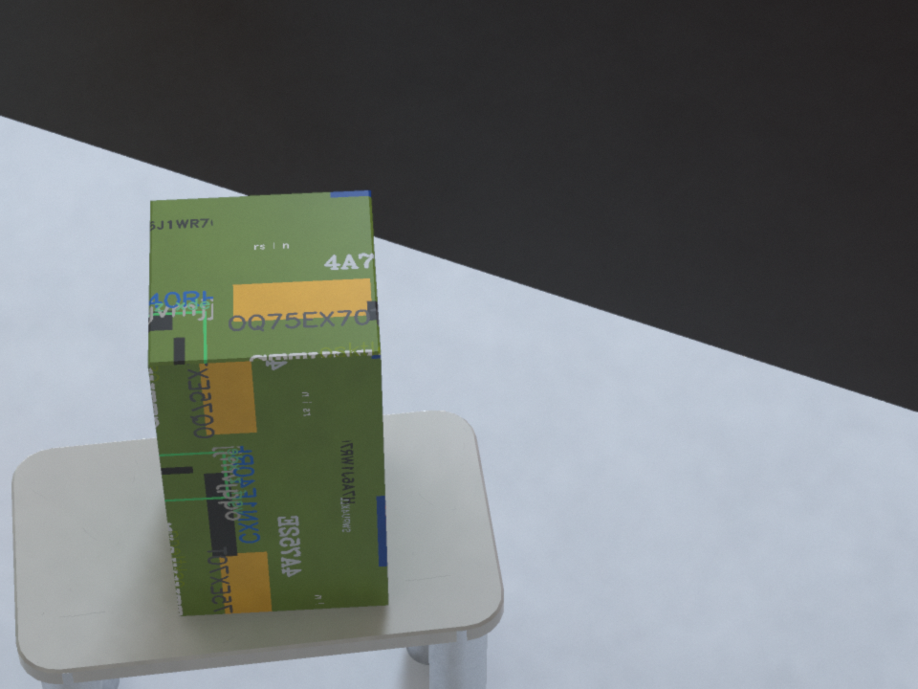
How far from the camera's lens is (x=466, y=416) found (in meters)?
1.14

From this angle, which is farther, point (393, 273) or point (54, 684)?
point (393, 273)

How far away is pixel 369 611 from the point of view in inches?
35.80

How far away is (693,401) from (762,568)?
91 millimetres

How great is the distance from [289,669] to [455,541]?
149 mm

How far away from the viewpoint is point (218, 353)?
81.7 cm

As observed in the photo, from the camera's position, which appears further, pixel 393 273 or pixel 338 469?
pixel 393 273

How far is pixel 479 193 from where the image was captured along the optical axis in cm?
237.0

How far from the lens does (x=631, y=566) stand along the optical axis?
108.4 cm

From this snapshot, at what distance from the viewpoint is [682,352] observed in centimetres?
116.1

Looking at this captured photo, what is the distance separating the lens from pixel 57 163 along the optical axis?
48.81 inches

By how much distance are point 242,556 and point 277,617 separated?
3.3cm

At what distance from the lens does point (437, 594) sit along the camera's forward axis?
2.999ft

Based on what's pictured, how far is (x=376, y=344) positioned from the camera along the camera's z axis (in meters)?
0.82

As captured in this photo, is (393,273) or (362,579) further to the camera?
(393,273)

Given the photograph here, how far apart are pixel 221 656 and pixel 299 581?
3.6 centimetres

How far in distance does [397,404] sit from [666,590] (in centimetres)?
14.6

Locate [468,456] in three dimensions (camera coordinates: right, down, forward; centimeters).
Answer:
(0.3, 3.9, 95.5)

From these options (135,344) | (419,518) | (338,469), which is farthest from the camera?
(135,344)

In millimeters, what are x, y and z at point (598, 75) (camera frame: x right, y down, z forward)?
(127, -245, 2474)

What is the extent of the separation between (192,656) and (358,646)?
55 mm

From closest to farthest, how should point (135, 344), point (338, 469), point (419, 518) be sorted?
point (338, 469) → point (419, 518) → point (135, 344)

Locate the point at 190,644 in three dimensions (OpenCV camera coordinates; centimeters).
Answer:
(-8.9, 9.9, 90.0)
